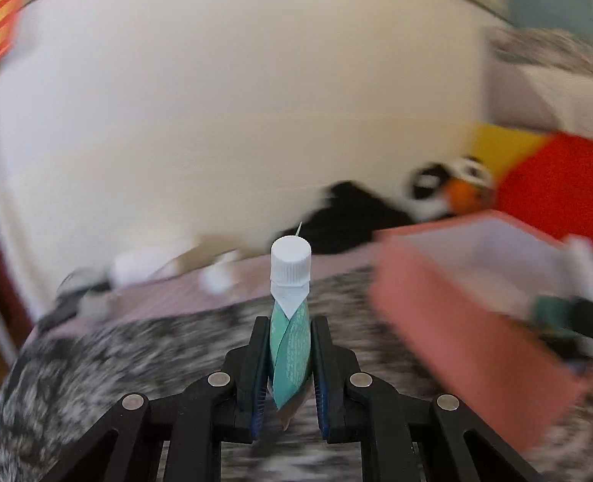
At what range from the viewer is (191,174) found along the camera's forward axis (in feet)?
1.883

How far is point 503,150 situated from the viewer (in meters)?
0.657

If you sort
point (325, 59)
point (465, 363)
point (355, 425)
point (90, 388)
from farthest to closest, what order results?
point (325, 59)
point (90, 388)
point (465, 363)
point (355, 425)

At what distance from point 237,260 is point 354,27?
25.77 inches

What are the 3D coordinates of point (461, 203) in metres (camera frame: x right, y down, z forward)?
(0.396, -0.091, 0.573)

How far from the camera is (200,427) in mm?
54

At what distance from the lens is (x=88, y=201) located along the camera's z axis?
0.511 meters

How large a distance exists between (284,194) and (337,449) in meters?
0.551

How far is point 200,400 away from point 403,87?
0.803m

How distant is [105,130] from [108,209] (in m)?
0.186

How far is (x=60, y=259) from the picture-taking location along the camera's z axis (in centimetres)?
52.6

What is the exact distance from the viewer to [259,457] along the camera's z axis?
213mm

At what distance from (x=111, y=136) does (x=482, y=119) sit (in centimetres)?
112.3

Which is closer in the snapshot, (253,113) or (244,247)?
(253,113)

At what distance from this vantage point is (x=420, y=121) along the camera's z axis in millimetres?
690

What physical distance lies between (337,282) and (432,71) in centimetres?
68.1

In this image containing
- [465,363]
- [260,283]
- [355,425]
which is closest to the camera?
[355,425]

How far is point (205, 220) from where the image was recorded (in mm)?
622

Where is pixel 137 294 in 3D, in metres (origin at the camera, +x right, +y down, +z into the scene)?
(-0.313, 0.104, 0.474)

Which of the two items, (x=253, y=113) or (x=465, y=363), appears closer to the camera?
(x=465, y=363)

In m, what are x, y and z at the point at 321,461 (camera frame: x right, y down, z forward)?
(0.025, 0.215, 0.207)

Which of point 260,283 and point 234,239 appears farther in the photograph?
point 234,239

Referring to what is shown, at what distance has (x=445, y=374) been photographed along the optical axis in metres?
0.267
